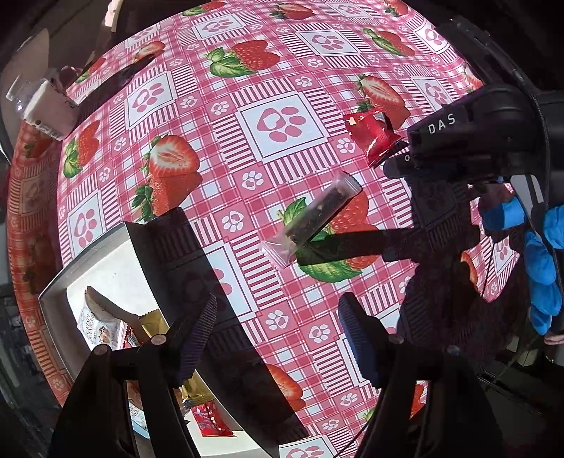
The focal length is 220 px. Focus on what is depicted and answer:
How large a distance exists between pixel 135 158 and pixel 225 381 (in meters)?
0.248

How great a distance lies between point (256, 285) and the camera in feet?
0.596

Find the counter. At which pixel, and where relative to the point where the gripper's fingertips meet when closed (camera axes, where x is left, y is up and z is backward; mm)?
(282, 88), offset (-6, 199, -63)

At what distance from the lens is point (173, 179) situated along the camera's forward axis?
0.184m

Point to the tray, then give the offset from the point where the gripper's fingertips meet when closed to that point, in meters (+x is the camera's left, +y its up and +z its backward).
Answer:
(102, 247), offset (0.167, 0.028, -0.029)

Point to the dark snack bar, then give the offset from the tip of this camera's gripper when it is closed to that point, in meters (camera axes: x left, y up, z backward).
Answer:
(314, 215), offset (-0.031, 0.055, -0.044)

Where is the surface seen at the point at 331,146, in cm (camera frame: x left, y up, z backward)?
(-5.3, 9.0, -19.0)

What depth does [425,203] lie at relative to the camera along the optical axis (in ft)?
0.616

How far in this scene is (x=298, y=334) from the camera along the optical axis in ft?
0.589

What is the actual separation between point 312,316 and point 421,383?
17.9cm

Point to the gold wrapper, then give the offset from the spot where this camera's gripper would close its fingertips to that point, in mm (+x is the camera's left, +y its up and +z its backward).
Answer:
(152, 324), offset (109, -39, -26)

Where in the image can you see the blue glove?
[543,268]

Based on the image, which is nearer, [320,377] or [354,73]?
[320,377]

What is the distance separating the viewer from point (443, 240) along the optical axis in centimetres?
18.6

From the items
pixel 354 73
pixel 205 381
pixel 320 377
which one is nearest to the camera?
pixel 205 381

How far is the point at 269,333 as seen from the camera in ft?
0.588

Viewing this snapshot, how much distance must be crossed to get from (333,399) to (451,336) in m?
0.161

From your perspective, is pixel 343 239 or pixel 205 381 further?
pixel 343 239

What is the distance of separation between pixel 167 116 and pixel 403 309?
320 millimetres

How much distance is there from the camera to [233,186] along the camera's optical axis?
18.7cm

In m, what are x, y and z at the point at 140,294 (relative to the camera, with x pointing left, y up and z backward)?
(0.132, -0.052, -0.176)

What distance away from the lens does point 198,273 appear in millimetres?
181
